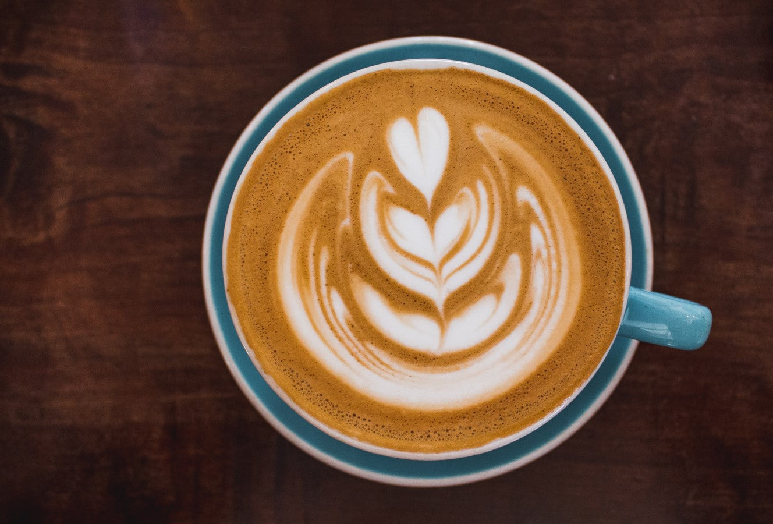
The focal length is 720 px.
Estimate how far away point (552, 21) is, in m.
0.234
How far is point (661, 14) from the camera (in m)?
0.234
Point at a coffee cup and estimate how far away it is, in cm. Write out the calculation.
Location: (632, 310)
Edges: (245, 171), (702, 341)
Span in pixels = sqrt((702 - 245)**2 + (341 - 171)**2) = 488 px
Real span ~ 13.2 cm
Distance from the camera = focal length * real span / span in pixels = 720 * 13.2 / 488 = 19.5 cm
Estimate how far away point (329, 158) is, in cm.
20.1
